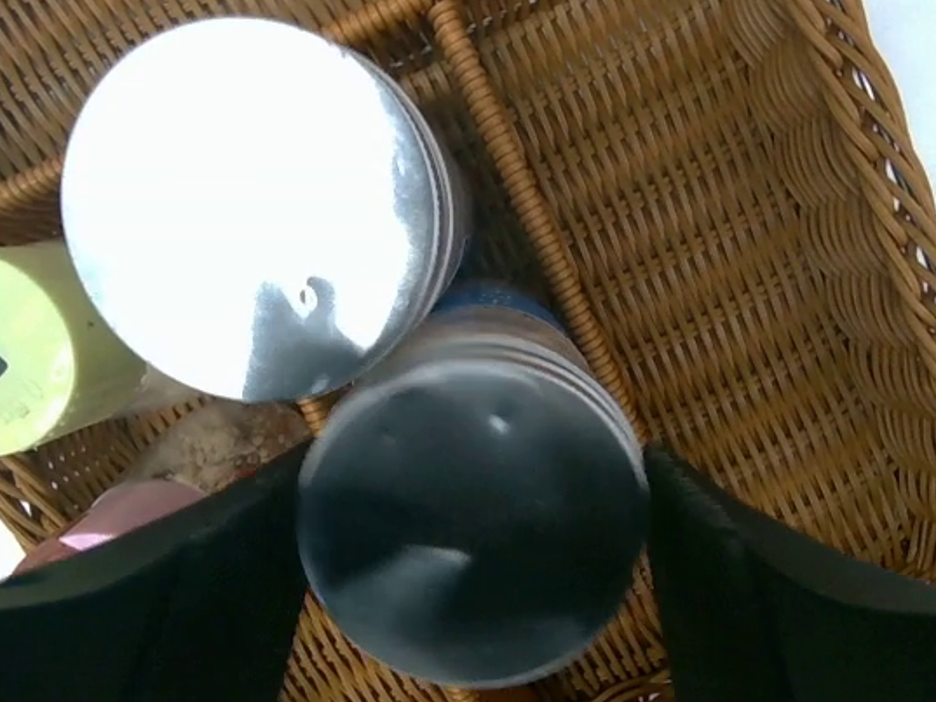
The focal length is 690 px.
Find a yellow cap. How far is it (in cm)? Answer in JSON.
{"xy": [40, 370], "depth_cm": 14.9}
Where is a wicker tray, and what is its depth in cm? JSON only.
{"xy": [675, 126], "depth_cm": 24.2}
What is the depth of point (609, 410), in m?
0.110
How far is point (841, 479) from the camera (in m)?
0.263
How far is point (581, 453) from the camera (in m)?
0.107
